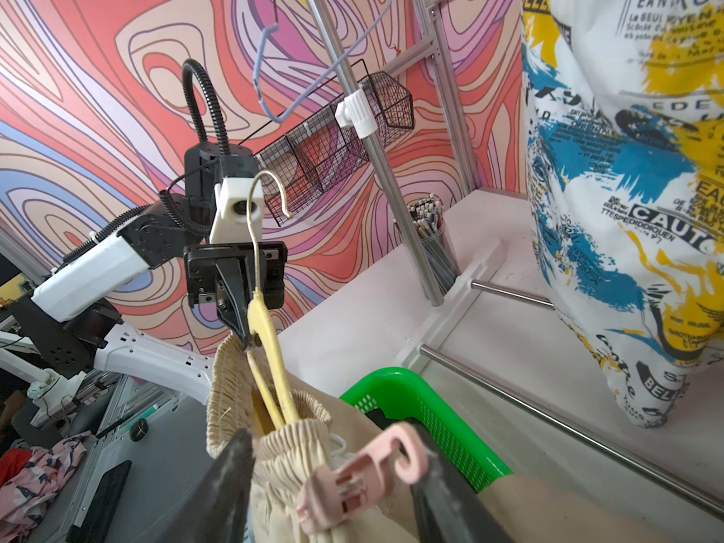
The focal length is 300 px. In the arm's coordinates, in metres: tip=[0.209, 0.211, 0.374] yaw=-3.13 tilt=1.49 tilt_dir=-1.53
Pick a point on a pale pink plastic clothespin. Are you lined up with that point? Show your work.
Pale pink plastic clothespin: pixel (361, 492)
Spot straight below the gripper: (346, 468)
Error right in the image ≈ 0.002 m
Error up in the image ≈ -0.004 m
Image right, in the arm's axes = (cos(yaw), sin(yaw)) = (cos(-3.13), sin(-3.13)) = (-1.000, -0.012)
Image up, in the arm's axes = (-sin(yaw), cos(yaw)) = (0.012, -1.000)
Move = error right × image right + error up × image up = 0.002 × (-1.000, -0.012) + (-0.004) × (0.012, -1.000) = (-0.002, 0.004) m
New position = tip + move = (0.209, 0.211) + (-0.002, 0.004) = (0.207, 0.215) m
Length of the move = √((-0.002)² + 0.004²) = 0.004 m
Lined up (within 0.02 m)? 0.004 < 0.02, so yes
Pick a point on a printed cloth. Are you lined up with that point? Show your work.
Printed cloth: pixel (650, 89)
Spot straight below the gripper: (346, 468)
Error right in the image ≈ 0.228 m
Error up in the image ≈ 0.174 m
Image right, in the arm's axes = (cos(yaw), sin(yaw)) = (cos(-3.13), sin(-3.13)) = (-1.000, -0.012)
Image up, in the arm's axes = (-sin(yaw), cos(yaw)) = (0.012, -1.000)
Move = error right × image right + error up × image up = 0.228 × (-1.000, -0.012) + 0.174 × (0.012, -1.000) = (-0.226, -0.177) m
New position = tip + move = (0.209, 0.211) + (-0.226, -0.177) = (-0.017, 0.034) m
Length of the move = √((-0.226)² + (-0.177)²) = 0.287 m
Lined up (within 0.02 m)? 0.287 ≥ 0.02, so no
